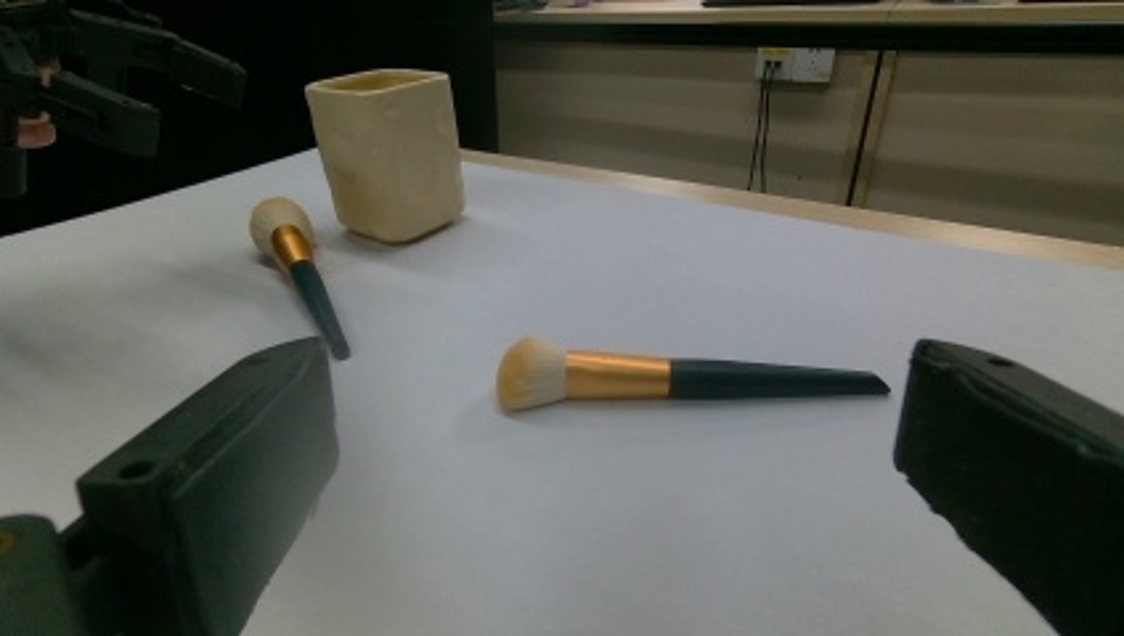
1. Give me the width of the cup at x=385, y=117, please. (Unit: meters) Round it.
0.10
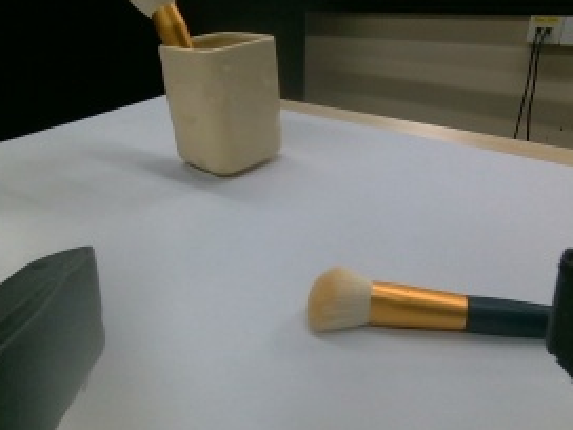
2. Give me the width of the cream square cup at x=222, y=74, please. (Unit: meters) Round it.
0.10
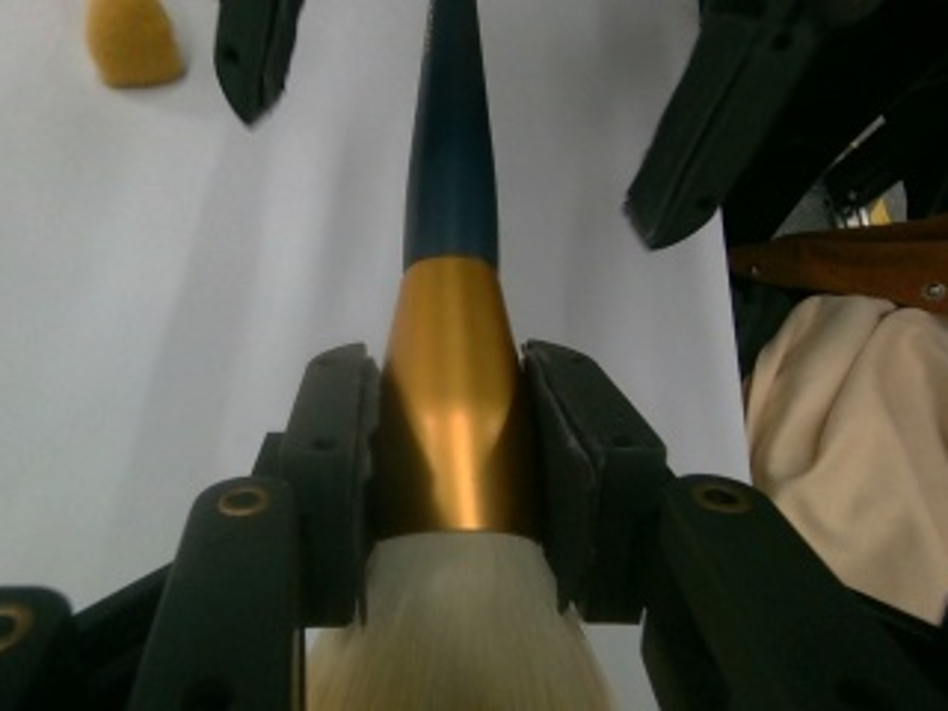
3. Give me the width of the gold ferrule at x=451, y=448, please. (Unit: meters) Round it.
0.02
